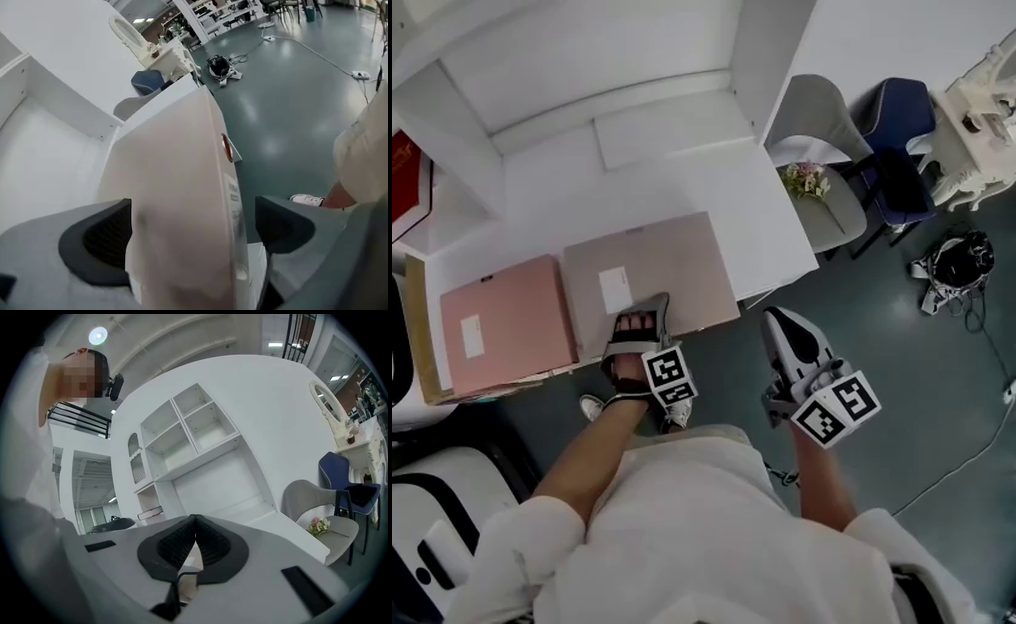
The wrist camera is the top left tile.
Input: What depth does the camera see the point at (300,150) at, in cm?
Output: About 68.6 cm.
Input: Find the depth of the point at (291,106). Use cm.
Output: Close to 81.8 cm.
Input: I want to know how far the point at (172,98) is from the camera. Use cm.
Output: It's about 31.8 cm away.
